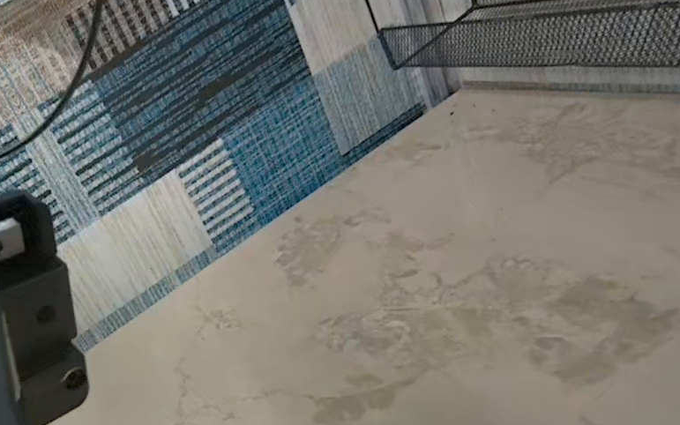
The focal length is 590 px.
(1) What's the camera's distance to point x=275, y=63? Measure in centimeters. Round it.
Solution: ~78 centimeters
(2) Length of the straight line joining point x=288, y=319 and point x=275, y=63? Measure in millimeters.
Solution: ~351 millimeters
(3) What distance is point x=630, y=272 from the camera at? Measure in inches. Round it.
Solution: ~18 inches
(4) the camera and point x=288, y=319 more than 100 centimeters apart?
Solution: no
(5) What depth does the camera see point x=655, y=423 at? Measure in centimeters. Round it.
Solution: ~36 centimeters
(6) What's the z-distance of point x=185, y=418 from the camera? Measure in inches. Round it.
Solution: ~19 inches
